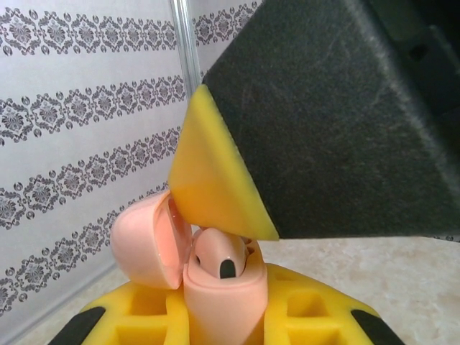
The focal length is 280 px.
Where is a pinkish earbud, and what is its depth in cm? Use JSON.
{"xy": [221, 251], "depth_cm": 6.4}
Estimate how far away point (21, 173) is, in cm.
48.0
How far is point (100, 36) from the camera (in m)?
0.580
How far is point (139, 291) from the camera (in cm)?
7.0
